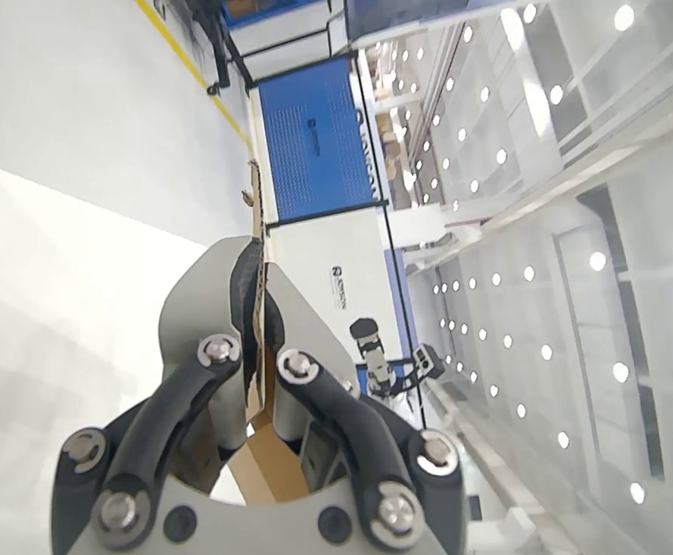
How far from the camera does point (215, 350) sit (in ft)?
0.278

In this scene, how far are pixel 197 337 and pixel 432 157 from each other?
6.664 meters

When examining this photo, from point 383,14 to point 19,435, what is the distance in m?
3.014

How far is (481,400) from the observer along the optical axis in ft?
22.260

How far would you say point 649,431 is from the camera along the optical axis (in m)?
3.892

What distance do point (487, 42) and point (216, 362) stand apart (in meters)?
5.573

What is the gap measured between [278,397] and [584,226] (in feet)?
16.099

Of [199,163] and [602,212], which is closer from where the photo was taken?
[199,163]

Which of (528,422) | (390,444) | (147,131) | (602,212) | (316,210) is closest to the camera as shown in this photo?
(390,444)

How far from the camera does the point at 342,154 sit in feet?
11.765

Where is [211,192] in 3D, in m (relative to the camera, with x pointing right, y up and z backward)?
(-0.802, 0.552, -2.247)

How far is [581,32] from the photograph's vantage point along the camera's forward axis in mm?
3408

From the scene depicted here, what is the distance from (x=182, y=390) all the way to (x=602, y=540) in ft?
20.258

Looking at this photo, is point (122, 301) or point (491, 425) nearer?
point (122, 301)

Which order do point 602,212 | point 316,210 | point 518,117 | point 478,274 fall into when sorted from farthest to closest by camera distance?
point 478,274 → point 518,117 → point 602,212 → point 316,210

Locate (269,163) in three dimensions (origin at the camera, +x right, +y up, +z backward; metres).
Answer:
(-0.686, 1.174, -3.671)

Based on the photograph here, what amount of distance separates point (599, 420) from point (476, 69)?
440.3cm

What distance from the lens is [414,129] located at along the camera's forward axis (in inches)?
239.77

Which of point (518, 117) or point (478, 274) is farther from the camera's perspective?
point (478, 274)

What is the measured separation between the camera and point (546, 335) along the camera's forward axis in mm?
5081

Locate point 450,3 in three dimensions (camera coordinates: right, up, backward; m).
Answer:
(0.771, 1.831, -2.488)

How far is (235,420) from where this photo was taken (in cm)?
9.3

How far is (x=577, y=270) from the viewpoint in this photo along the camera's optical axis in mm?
4423
